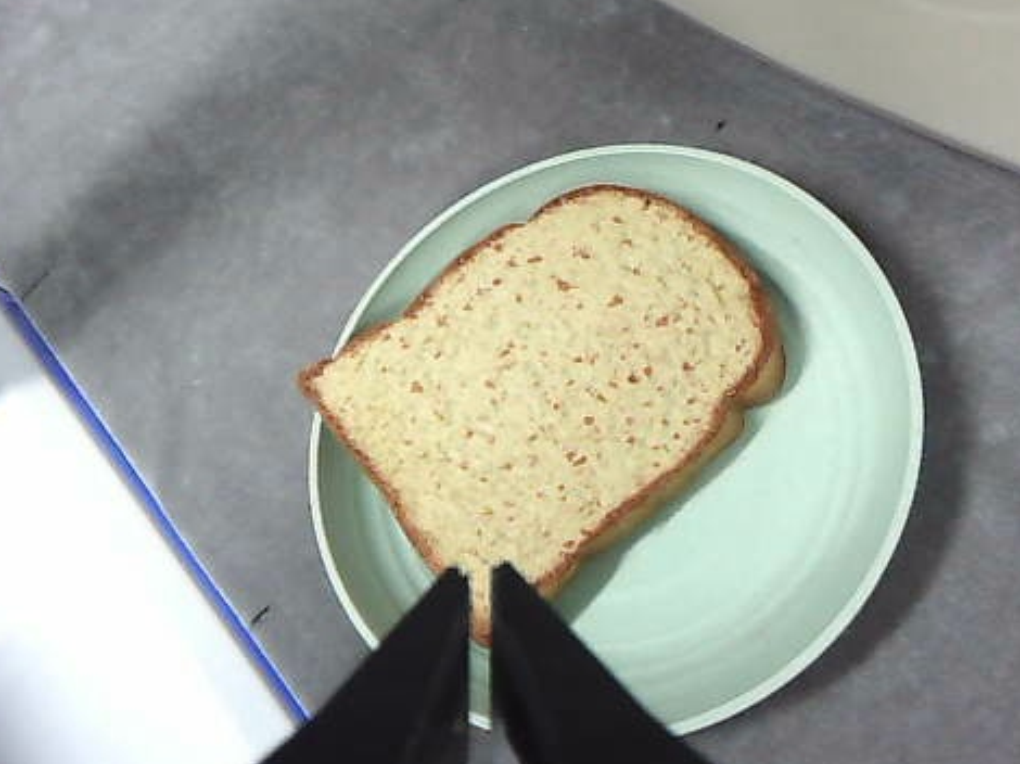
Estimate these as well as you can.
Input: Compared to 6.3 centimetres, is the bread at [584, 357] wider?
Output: Yes.
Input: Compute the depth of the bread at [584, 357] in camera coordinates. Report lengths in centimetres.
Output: Somewhere near 31.8 centimetres.
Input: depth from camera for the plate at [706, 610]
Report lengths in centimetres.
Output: Roughly 29.7 centimetres.
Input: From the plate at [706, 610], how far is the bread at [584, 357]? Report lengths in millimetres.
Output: About 87 millimetres, straight-line.
